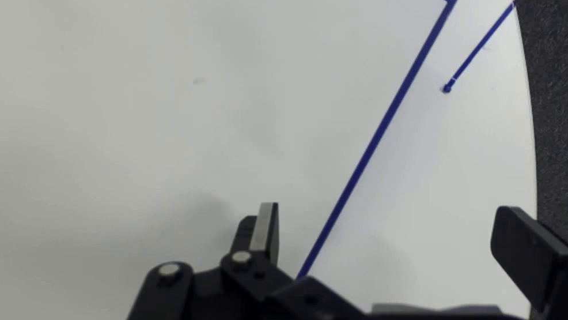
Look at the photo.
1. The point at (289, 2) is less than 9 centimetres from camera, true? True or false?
False.
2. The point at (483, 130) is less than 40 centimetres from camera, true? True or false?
True.
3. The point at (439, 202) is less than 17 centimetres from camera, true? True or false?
False.
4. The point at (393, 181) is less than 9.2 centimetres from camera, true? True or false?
False.
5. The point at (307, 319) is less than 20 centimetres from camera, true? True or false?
True.
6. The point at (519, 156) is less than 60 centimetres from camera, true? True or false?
True.
